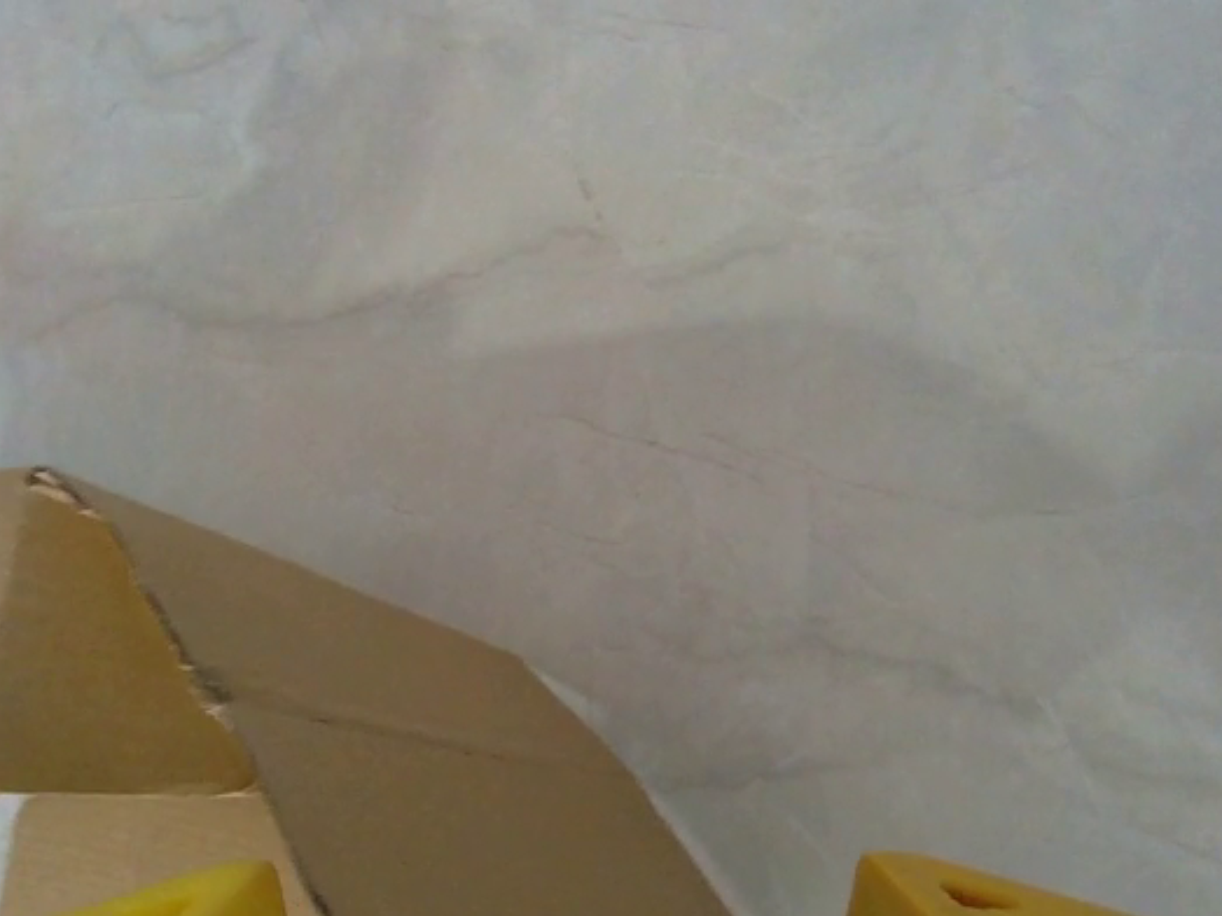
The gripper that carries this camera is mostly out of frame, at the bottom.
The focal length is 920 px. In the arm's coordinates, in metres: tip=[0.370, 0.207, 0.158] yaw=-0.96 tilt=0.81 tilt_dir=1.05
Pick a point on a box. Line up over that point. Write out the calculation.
Box: pixel (445, 865)
Going straight down, the gripper lands at: (809, 845)
Offset right in the image ≈ -0.029 m
Offset up in the image ≈ 0.002 m
Image right, in the arm's axes = (cos(yaw), sin(yaw)) = (cos(-0.96), sin(-0.96)) = (0.574, -0.819)
Image up, in the arm's axes = (-sin(yaw), cos(yaw)) = (0.819, 0.574)
Move = offset right × image right + offset up × image up = -0.029 × (0.574, -0.819) + 0.002 × (0.819, 0.574) = (-0.015, 0.025) m
New position = tip + move = (0.370, 0.207) + (-0.015, 0.025) = (0.355, 0.232) m
Distance to move = √((-0.015)² + 0.025²) = 0.029 m
Lined up to begin with (within 0.02 m)? 0.029 ≥ 0.02, so no
